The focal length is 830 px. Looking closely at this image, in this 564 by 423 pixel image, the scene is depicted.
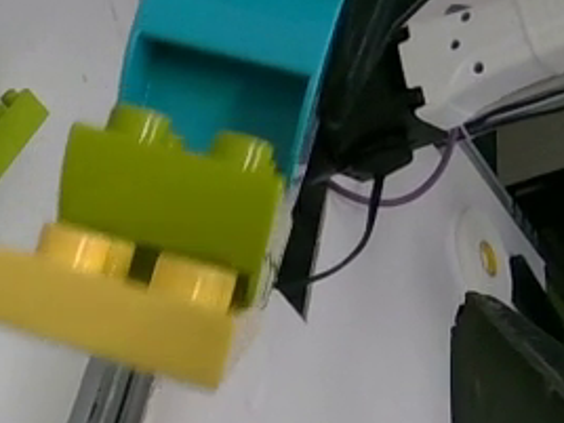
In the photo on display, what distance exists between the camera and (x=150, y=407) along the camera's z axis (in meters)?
0.47

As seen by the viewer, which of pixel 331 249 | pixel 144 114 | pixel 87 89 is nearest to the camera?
pixel 144 114

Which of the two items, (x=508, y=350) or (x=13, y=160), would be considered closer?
(x=508, y=350)

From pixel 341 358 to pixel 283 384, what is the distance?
3.61 inches

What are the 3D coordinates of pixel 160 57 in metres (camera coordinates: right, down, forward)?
(-0.021, -0.026, 0.139)

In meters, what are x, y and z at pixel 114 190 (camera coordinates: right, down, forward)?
(-0.024, -0.003, 0.116)

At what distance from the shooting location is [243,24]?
0.14m

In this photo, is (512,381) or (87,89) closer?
(512,381)

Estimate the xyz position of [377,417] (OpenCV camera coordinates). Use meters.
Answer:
(0.077, 0.170, 0.686)

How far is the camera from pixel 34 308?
0.10 meters

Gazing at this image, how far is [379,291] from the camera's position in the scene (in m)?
0.75

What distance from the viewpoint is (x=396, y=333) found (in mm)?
753

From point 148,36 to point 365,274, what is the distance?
24.14 inches

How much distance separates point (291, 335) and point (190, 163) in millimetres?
509

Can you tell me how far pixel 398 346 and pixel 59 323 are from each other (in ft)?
2.21

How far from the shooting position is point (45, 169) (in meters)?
0.47

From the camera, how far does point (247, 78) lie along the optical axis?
139 mm

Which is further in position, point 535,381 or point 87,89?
point 87,89

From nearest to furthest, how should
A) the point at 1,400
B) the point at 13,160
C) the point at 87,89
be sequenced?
the point at 1,400
the point at 13,160
the point at 87,89

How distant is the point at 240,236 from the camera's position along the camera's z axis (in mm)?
117

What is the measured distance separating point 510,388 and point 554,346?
1.0cm

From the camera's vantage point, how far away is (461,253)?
2.998 ft
